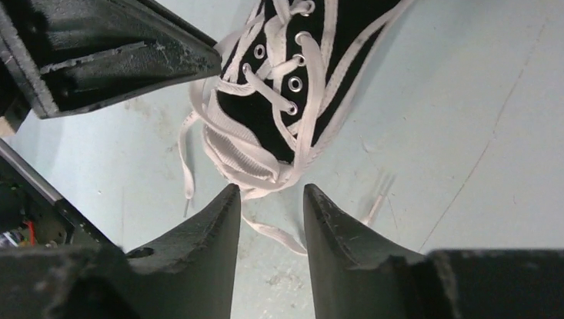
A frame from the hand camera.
Q1. Give the depth of pixel (218, 159) relative to the camera. Give it in mm.
A1. 232 mm

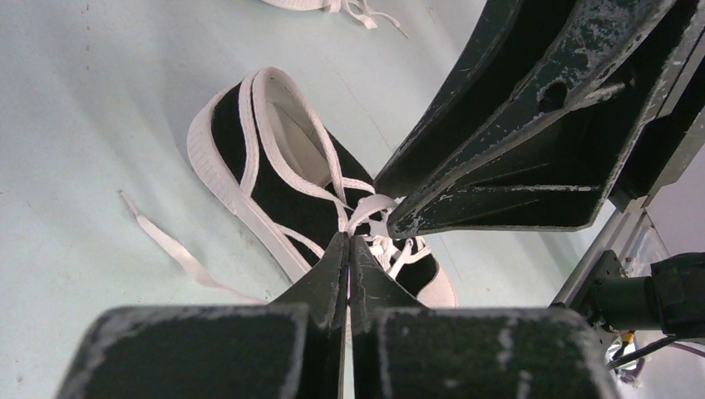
Q2. Give the depth of pixel (226, 238) relative to the camera. Give it in mm.
A2. 244 mm

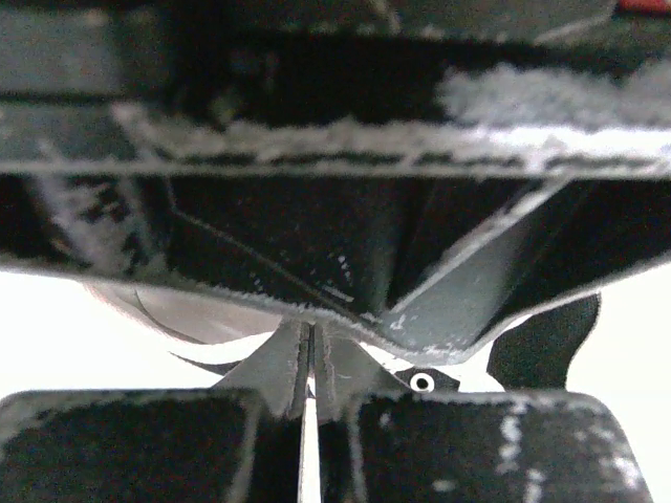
Q3. Give the depth of pixel (547, 259) relative to the camera. Give it in mm.
A3. 69 mm

